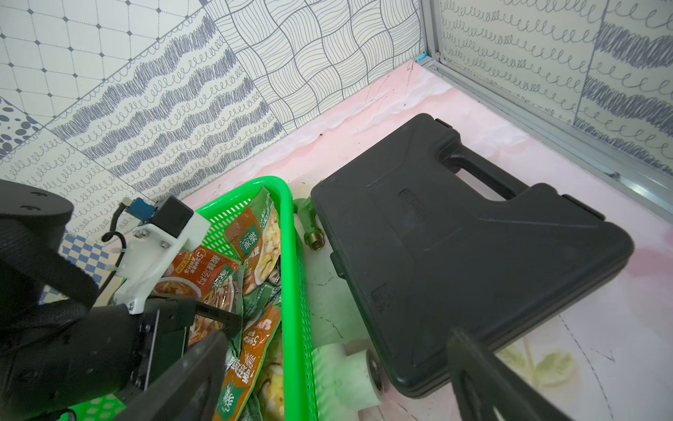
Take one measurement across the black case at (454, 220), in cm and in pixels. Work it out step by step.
True size ≈ 23.0 cm
Edge pixels: (397, 129), (525, 333)
Size in pixels = √((525 − 397)² + (333 − 129)²) = 241 px
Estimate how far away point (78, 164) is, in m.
0.547
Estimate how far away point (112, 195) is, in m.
0.613
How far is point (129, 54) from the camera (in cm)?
44.4
